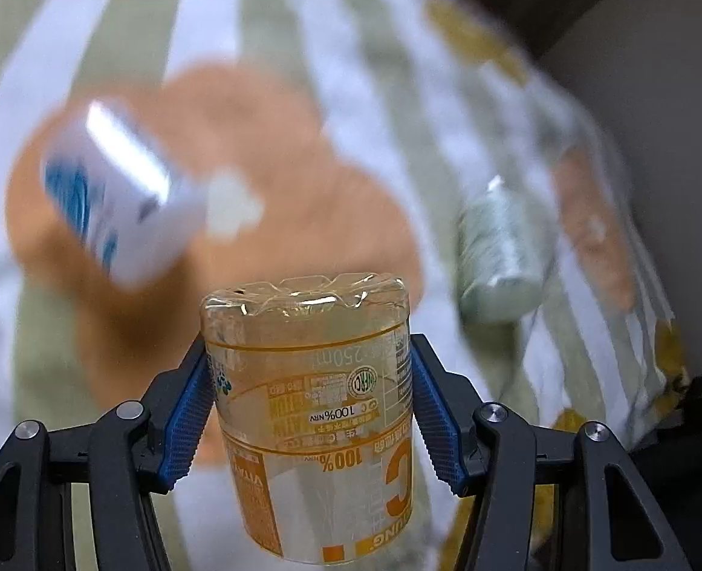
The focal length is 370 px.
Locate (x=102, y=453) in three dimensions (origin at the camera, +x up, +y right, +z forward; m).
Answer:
(-0.038, -0.052, 0.061)

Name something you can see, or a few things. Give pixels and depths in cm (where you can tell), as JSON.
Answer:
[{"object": "small green-print bottle", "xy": [494, 250], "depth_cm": 27.5}, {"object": "white bottle", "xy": [119, 214]}, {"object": "clear orange-printed cup", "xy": [313, 420]}]

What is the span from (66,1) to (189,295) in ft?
1.182

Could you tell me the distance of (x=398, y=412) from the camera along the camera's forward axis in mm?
99

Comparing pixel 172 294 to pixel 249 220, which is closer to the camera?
pixel 172 294

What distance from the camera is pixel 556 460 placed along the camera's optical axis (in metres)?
0.072

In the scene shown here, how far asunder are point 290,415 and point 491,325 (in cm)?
25.4

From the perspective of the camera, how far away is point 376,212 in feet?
1.006

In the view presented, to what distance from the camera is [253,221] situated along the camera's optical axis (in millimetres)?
240

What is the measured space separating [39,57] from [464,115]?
1.590 feet

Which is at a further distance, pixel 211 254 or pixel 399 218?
pixel 399 218

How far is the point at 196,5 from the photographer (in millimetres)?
283

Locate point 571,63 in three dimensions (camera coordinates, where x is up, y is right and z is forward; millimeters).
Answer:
(703, 763, 920)

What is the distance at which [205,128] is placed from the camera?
0.248 m

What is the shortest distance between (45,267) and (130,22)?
26.1cm

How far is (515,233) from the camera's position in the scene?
10.81 inches

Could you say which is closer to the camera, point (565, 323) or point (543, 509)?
point (543, 509)

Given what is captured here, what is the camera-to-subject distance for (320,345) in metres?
0.089
